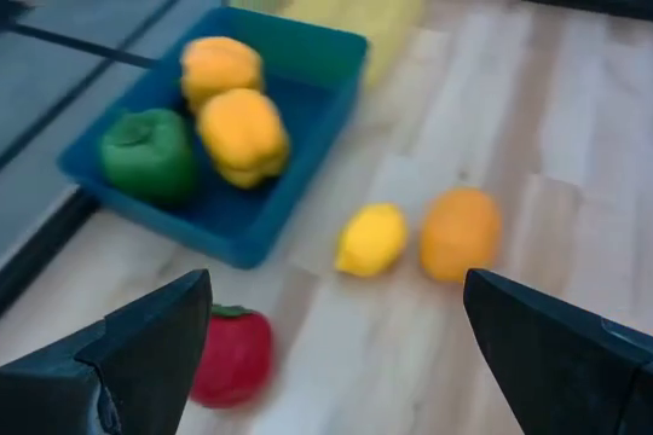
Of the orange fruit located at (460, 232) or the red toy located at (230, 354), which would a right-moving sweep hit last?
the orange fruit
Plotting raw top-origin pixel (x, y) centers on a standard y-up chart, which point sits nearer the chart's top, the red toy located at (230, 354) or the orange fruit located at (460, 232)?
the red toy
In a swap of the yellow lemon located at (373, 238) and the red toy located at (230, 354), is the yellow lemon located at (373, 238)'s trip across the image toward the right or left?
left
